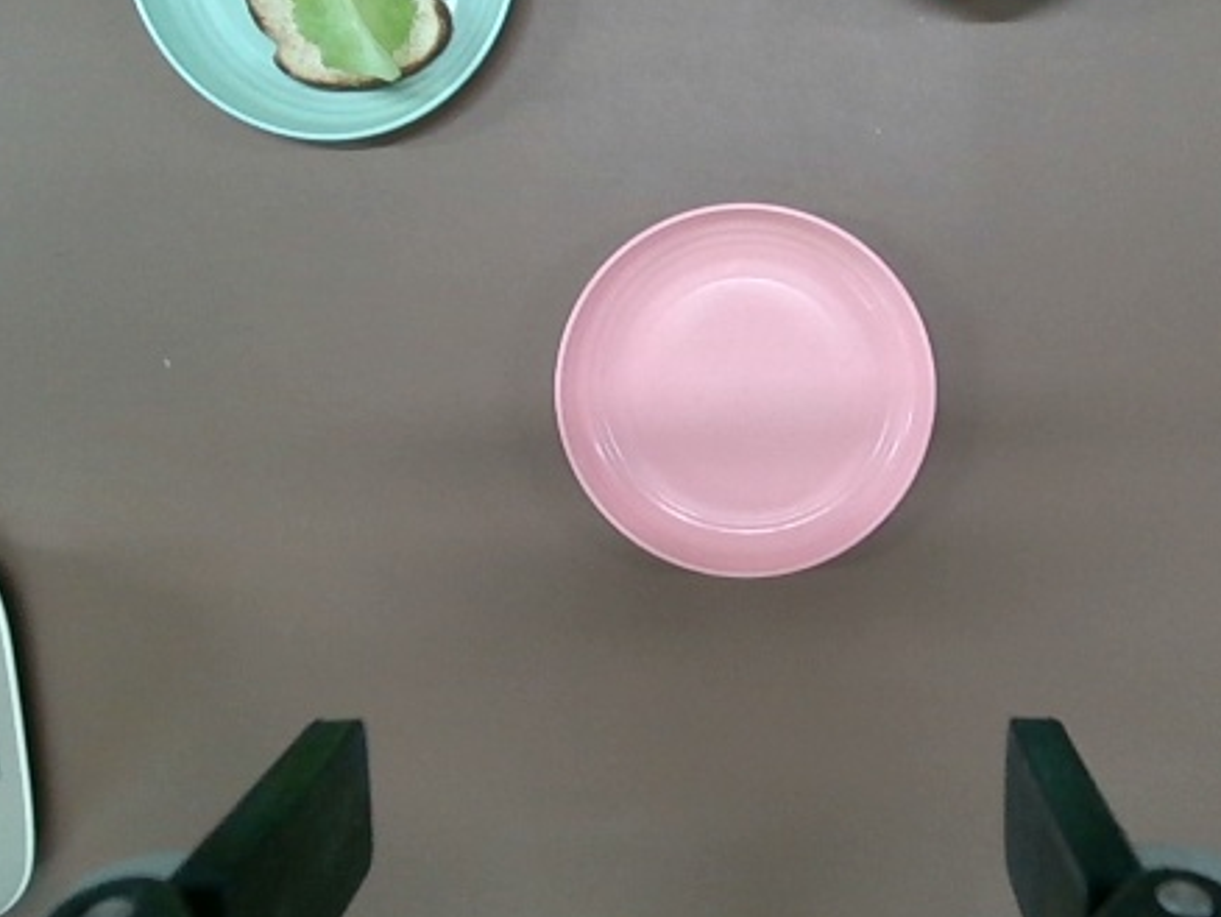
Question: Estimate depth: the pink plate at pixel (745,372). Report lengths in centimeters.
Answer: 58.2 cm.

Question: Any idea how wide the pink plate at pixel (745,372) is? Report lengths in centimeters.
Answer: 19.4 cm.

